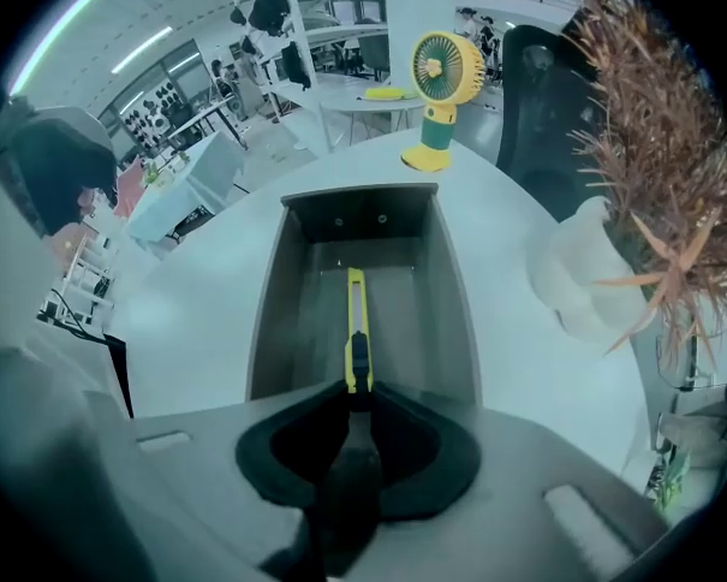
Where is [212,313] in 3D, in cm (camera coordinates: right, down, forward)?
(-15.2, 2.2, 15.0)

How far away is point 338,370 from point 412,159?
25.6 centimetres

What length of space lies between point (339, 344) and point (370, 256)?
0.077 m

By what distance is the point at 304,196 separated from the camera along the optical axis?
0.118 metres

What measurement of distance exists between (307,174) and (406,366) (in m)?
0.258

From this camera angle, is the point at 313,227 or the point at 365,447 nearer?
the point at 365,447

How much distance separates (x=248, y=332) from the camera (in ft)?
0.465

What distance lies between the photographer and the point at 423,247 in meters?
0.150

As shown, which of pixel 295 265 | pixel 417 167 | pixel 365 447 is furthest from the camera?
pixel 417 167

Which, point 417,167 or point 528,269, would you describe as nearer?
point 528,269

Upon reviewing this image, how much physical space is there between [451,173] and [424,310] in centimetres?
20.0

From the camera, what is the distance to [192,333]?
0.143 meters

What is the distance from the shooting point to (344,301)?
0.146 m

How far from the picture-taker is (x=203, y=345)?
0.452 feet

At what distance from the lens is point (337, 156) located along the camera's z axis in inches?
9.18

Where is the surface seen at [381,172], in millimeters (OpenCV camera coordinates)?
(24, -153, 212)

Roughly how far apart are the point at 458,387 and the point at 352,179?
9.38 inches

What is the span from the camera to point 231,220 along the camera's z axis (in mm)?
199

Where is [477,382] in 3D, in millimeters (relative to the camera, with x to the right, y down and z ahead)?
(54, 43, 73)

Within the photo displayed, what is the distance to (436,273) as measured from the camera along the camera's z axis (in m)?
0.123

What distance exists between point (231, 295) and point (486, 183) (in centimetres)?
33.6

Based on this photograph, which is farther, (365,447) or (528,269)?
(528,269)

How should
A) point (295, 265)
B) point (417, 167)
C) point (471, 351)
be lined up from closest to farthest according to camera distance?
point (471, 351), point (295, 265), point (417, 167)
